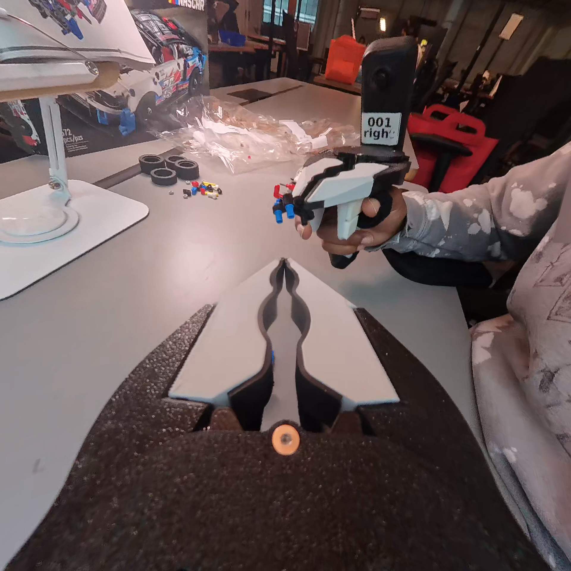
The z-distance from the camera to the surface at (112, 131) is 48.5cm.
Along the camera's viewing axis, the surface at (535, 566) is 4.0cm out.
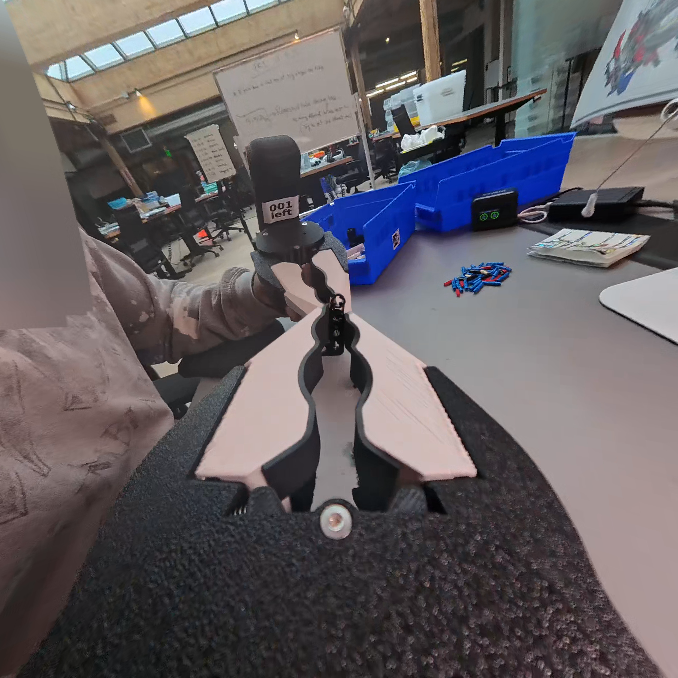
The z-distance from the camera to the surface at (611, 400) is 21.5cm.
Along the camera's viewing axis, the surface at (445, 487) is 6.1cm out.
